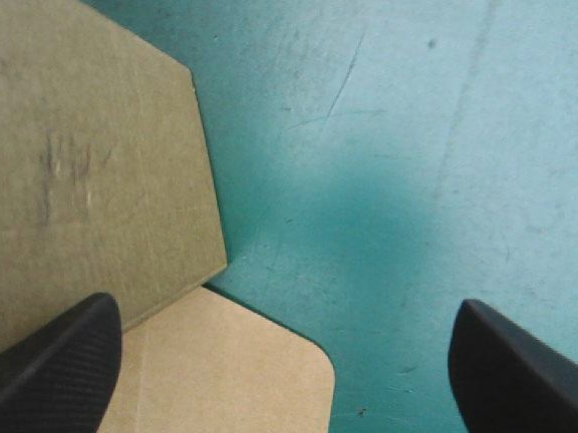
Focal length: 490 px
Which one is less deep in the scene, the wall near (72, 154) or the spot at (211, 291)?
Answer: The closer one is the wall near (72, 154).
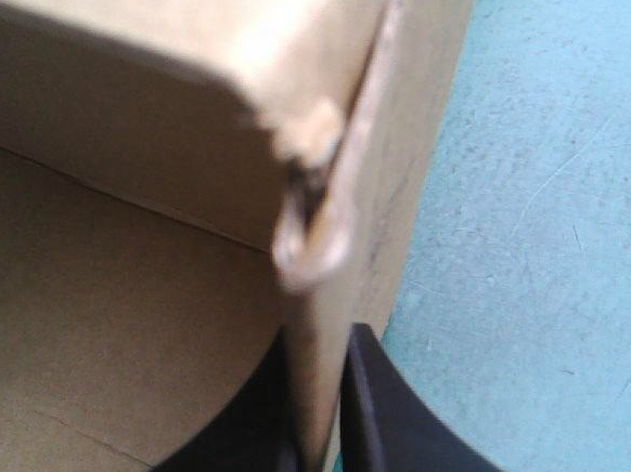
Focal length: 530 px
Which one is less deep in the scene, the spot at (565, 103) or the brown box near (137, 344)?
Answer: The closer one is the brown box near (137, 344).
